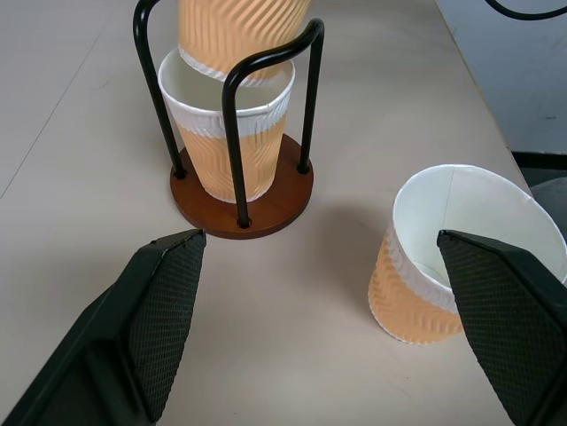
### farther from camera: point [225, 219] or point [292, 374]?
point [225, 219]

### distance camera point [154, 384]
~0.069 metres

### So how far away from us is point [353, 389] in this picture?
~0.186 metres

### Checking: how far is point [353, 389] from point [325, 278]?
~0.065 metres

### Range to point [540, 248]?
~0.151 metres

